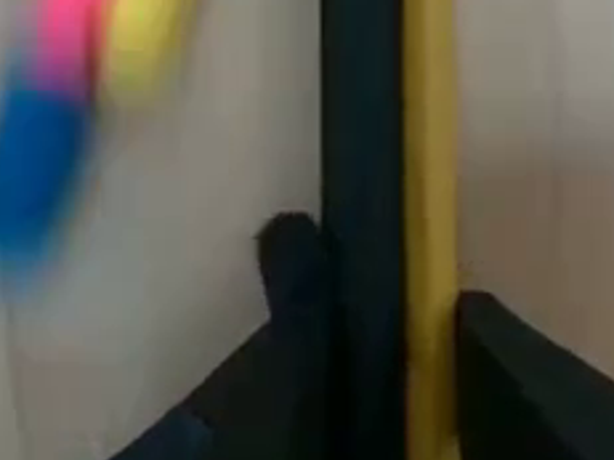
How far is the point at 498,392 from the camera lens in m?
0.082

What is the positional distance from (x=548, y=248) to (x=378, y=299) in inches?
0.68

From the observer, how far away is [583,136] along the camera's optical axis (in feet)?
0.269

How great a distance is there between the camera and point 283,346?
0.082 m

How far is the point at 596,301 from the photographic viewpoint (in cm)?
8.4

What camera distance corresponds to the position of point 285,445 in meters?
0.071

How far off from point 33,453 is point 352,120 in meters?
0.043

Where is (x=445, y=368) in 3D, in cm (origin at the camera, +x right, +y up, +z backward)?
(1.4, -1.4, -8.6)

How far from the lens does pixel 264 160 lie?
0.083m

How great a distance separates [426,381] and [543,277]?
0.60 inches

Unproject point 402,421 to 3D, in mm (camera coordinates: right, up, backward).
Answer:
(9, -19, -85)

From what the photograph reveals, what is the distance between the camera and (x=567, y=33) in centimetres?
8.2

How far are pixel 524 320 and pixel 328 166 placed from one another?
24 mm

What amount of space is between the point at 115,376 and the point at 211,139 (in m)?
0.024

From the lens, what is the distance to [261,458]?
0.067 meters

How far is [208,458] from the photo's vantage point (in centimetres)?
6.7

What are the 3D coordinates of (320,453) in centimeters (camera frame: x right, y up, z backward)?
(0.1, -2.2, -8.7)
